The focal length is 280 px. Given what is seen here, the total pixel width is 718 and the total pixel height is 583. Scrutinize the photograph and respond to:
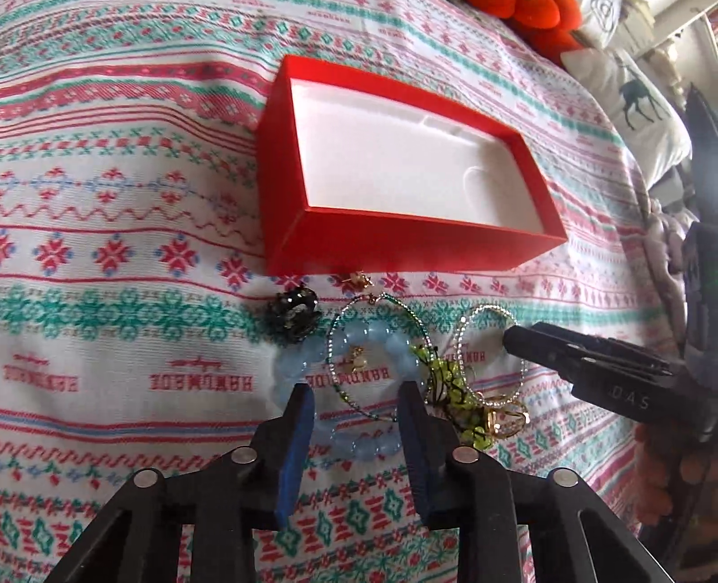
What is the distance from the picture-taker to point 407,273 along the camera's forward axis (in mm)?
189

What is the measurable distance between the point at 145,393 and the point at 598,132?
0.647m

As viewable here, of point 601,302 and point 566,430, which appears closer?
point 566,430

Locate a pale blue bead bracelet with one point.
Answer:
(313, 354)

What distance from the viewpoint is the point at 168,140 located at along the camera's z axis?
129 mm

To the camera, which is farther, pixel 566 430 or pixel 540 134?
pixel 540 134

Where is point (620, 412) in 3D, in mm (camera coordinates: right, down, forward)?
(129, 54, 116)

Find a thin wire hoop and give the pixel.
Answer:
[404, 314]

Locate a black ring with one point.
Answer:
[294, 316]

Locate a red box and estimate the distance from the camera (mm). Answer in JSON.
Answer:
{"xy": [404, 250], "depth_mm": 160}

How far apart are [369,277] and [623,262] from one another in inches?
17.44

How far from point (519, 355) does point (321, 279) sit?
5.31 inches

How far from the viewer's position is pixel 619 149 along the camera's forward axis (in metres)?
0.381

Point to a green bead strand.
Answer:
[448, 381]

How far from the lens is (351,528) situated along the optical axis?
12.6 cm

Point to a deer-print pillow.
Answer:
(637, 112)

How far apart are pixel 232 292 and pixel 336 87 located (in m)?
0.124

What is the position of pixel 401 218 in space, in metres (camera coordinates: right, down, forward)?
(0.017, -0.033, 0.125)

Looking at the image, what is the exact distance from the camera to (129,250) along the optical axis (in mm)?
111

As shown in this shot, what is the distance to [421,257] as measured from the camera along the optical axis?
17.2 centimetres

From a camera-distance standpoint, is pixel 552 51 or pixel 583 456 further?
pixel 552 51

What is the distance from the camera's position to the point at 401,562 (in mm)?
126

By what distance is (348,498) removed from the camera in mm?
132
